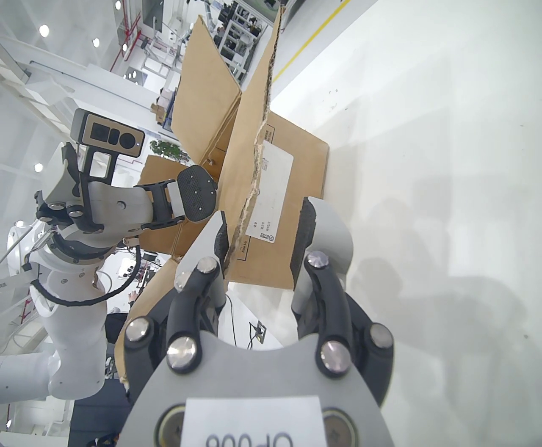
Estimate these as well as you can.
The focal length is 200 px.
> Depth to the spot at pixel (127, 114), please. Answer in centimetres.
around 559.7 cm
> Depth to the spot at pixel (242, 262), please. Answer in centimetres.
around 24.1 cm
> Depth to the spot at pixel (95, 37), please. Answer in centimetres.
around 530.5 cm
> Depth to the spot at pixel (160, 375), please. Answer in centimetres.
around 5.1 cm
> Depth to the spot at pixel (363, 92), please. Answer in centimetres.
around 28.8 cm
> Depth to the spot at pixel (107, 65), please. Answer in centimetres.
around 622.3 cm
